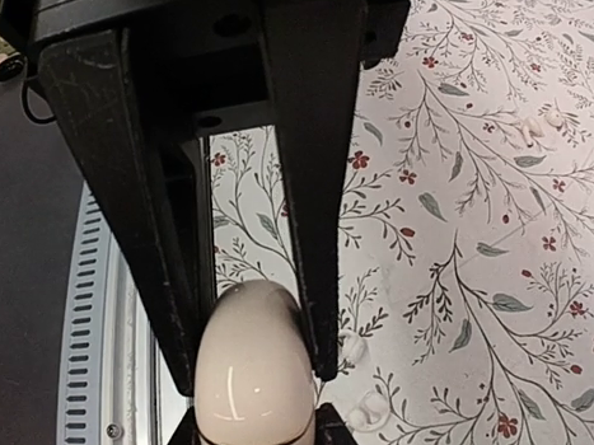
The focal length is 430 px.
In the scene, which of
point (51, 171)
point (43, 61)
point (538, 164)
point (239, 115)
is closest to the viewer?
point (43, 61)

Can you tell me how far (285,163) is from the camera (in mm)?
79

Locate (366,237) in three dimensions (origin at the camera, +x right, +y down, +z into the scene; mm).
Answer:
(54, 11, 335)

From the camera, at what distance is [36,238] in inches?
14.60

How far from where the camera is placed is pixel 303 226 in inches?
3.17

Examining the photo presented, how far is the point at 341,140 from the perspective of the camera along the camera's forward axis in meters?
0.079

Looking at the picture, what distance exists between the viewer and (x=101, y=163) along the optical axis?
0.249ft

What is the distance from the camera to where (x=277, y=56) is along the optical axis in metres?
0.074

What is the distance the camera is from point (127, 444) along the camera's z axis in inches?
10.26

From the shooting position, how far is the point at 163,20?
0.253ft

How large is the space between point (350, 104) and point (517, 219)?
30.2 centimetres

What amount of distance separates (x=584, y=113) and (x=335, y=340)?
0.432 m

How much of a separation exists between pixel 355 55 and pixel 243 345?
58mm

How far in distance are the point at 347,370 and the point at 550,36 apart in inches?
18.40

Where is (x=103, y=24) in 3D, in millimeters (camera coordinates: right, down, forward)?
(-38, -39, 73)

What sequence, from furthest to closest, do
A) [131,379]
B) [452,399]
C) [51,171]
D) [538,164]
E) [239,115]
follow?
[51,171], [538,164], [131,379], [452,399], [239,115]

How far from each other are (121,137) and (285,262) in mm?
261

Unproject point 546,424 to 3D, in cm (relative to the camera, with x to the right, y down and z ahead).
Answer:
(17.1, 13.6, 24.0)

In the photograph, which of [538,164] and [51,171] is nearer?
[538,164]

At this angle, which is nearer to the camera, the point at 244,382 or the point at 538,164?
the point at 244,382

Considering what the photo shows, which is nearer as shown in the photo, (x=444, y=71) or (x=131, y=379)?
(x=131, y=379)

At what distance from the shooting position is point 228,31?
8.5 centimetres

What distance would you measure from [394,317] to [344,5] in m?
0.255
